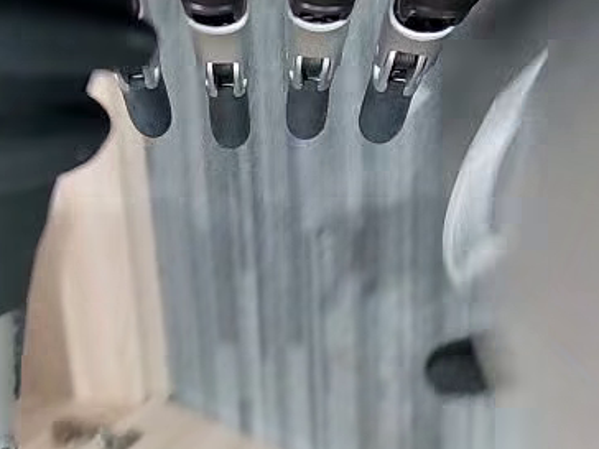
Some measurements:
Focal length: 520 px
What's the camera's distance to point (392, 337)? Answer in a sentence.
The camera is separated from point (392, 337) by 636 mm.
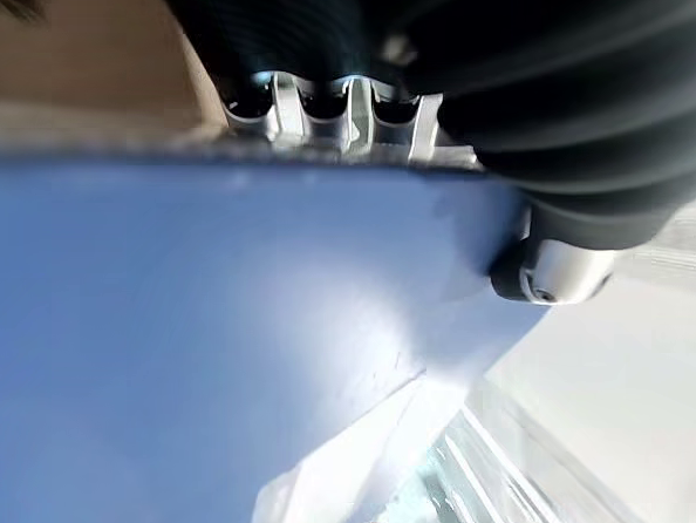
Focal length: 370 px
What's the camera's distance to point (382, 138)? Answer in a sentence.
The camera is separated from point (382, 138) by 131 mm.
